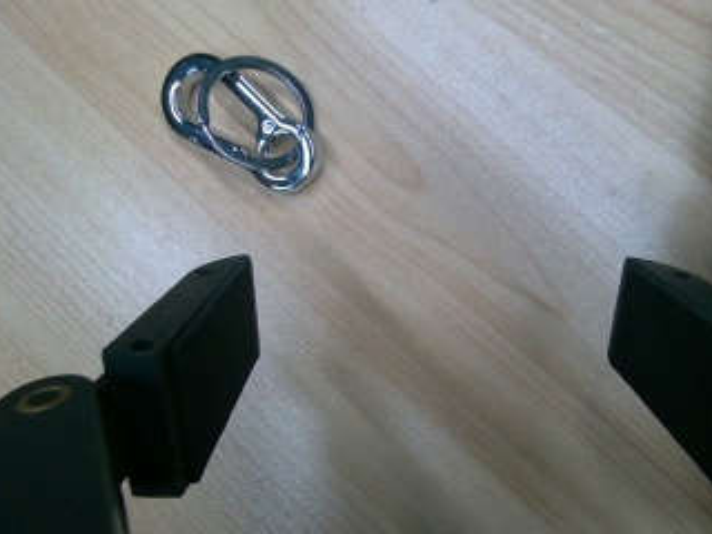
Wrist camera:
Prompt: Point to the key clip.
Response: (243, 121)

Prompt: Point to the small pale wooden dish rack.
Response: not visible

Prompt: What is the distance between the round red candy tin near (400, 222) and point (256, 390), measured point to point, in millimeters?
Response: can't see any round red candy tin

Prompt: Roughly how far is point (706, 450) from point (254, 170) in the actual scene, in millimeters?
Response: 110 millimeters

